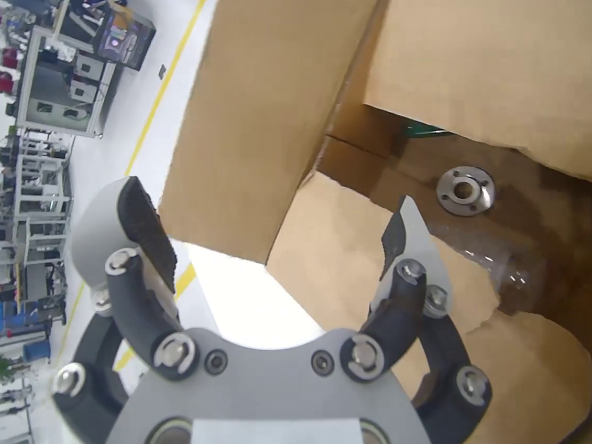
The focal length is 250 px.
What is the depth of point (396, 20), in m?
0.204
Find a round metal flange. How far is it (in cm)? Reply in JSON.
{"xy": [466, 190], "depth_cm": 28.2}
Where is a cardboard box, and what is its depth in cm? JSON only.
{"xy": [309, 17], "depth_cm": 20.3}
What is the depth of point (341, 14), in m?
0.204
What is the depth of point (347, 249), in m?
0.206
